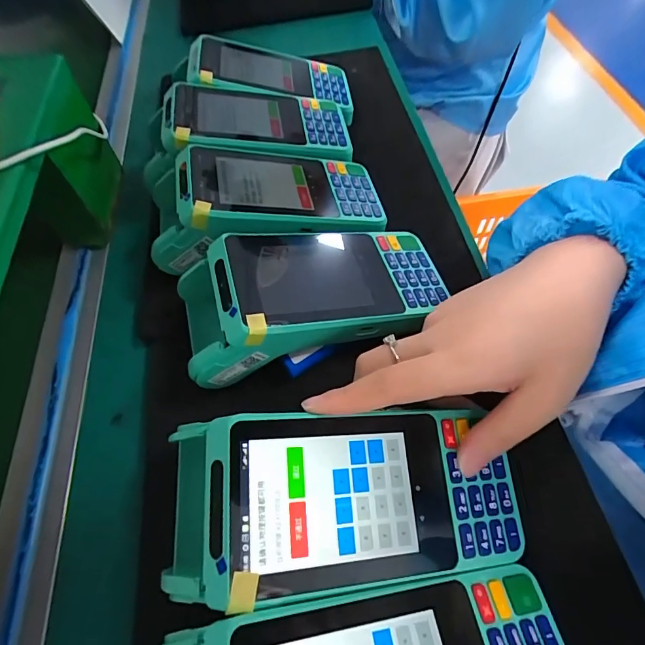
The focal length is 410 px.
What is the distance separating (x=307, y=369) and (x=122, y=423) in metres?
0.12

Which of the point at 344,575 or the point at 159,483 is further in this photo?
the point at 159,483

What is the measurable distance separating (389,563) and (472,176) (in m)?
0.74

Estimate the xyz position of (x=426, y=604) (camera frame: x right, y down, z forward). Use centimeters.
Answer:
(4.4, 12.0, 17.5)

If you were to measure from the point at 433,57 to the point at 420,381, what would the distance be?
59.3 cm

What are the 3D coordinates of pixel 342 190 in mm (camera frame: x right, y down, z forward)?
(15, -101, 314)

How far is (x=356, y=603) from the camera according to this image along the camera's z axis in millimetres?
169

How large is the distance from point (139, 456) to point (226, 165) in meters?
0.20

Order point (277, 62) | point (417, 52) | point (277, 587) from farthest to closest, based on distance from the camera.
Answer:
1. point (417, 52)
2. point (277, 62)
3. point (277, 587)

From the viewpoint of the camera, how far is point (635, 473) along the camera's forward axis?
0.732ft

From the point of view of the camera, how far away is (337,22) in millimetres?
535

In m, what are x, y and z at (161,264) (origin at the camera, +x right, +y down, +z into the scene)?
(-0.113, -0.041, 0.289)

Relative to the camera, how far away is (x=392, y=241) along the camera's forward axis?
289mm

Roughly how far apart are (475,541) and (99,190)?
13.86 inches

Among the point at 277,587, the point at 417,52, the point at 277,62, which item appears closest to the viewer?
the point at 277,587

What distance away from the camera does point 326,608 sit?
0.542 feet

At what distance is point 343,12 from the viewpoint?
51.8 centimetres

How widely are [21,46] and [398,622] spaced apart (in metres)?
0.91

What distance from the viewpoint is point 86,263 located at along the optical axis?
331 mm

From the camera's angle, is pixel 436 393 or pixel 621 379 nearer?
pixel 436 393

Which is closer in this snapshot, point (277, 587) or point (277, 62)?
point (277, 587)

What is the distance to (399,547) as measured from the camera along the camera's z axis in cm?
18.5

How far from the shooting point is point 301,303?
0.787 ft
